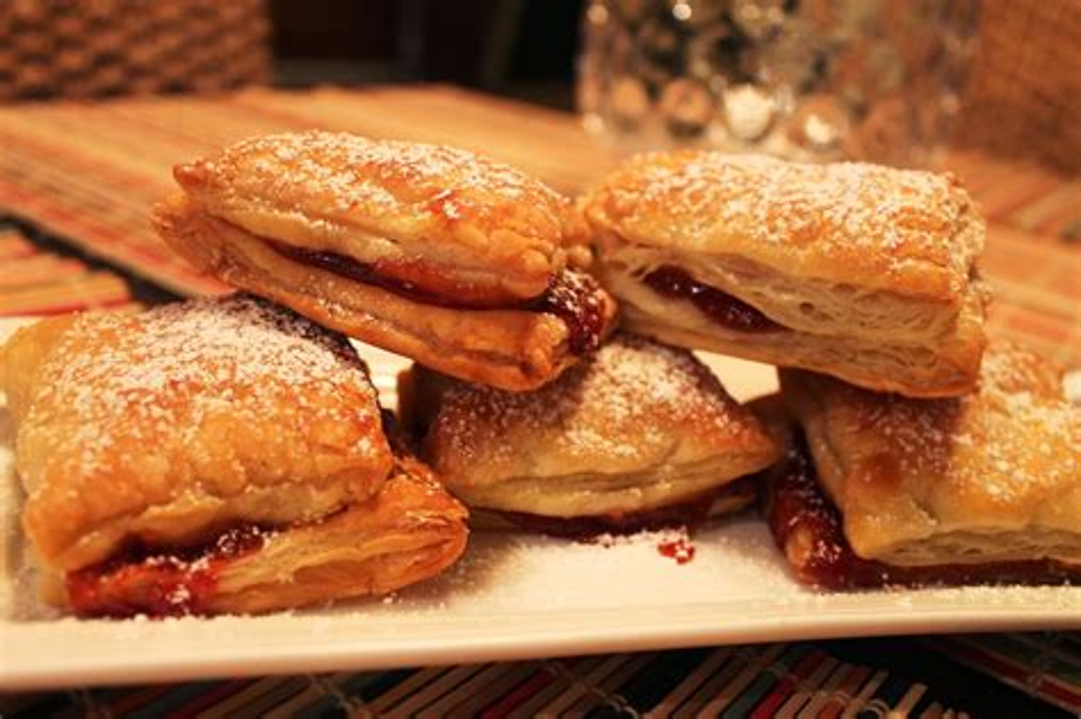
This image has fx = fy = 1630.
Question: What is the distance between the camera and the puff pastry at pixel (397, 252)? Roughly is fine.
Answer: 28 centimeters

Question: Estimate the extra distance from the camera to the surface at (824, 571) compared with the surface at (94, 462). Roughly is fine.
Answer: 4 centimeters

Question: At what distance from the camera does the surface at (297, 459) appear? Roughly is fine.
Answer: 26 centimeters

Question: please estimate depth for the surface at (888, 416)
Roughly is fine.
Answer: 30 centimeters

